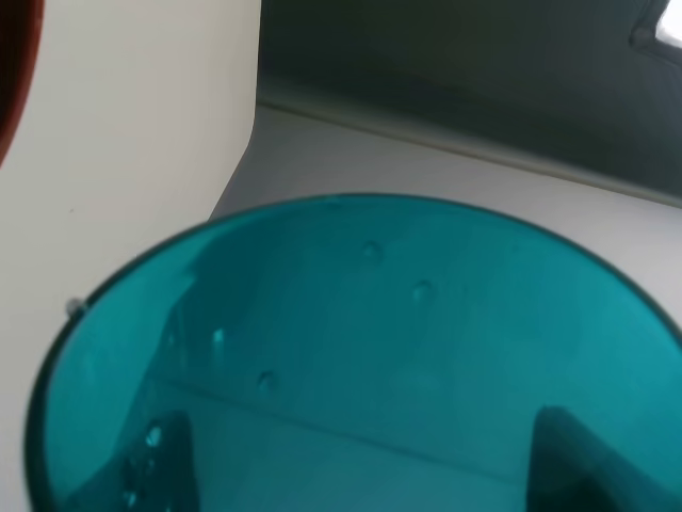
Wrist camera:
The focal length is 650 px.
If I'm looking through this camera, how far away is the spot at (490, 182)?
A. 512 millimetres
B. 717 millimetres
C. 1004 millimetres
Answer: B
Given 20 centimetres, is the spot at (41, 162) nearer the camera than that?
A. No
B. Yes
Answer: A
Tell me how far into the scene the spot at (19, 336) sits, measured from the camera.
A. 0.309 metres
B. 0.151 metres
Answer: A
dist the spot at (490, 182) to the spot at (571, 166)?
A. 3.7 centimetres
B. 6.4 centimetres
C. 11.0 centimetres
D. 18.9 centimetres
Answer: C
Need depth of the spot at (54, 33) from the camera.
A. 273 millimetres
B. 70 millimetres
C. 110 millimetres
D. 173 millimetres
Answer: A
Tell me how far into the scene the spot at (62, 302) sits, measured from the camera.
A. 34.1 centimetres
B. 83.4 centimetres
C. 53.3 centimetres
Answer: A
